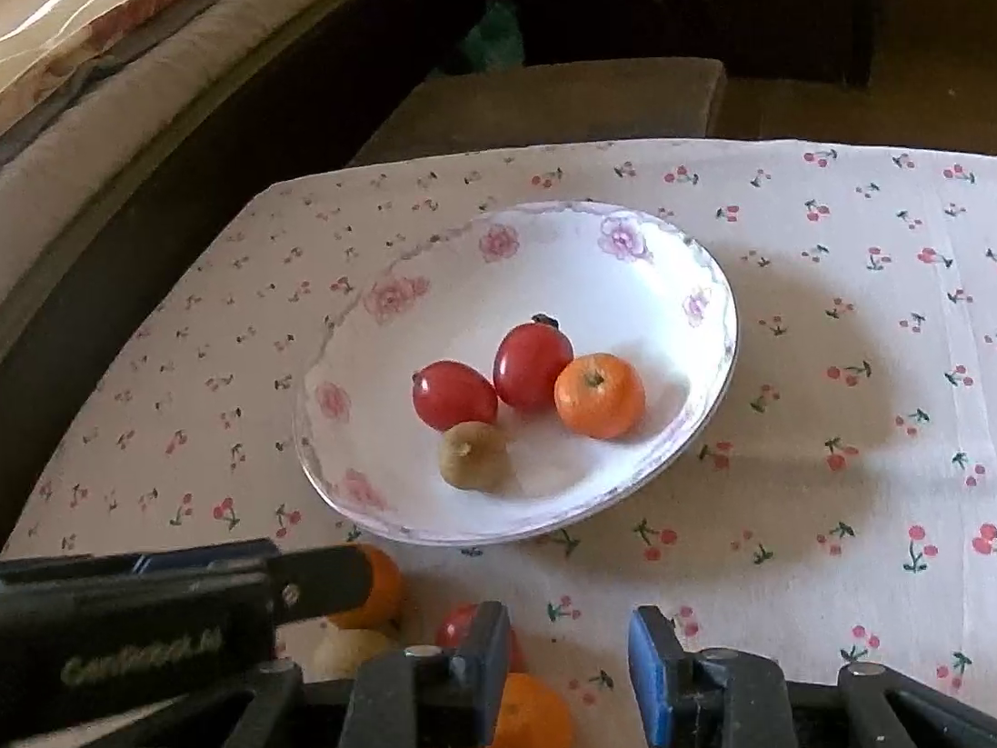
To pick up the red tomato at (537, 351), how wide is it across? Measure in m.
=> About 0.027 meters.
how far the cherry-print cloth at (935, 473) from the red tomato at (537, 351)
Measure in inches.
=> About 6.4 inches.
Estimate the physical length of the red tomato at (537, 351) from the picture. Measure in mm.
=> About 39 millimeters.
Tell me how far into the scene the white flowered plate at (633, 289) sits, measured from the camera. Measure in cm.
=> About 30.0 centimeters.
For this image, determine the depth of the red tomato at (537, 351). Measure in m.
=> About 0.265 meters.
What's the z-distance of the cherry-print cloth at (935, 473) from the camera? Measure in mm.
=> About 228 millimeters.
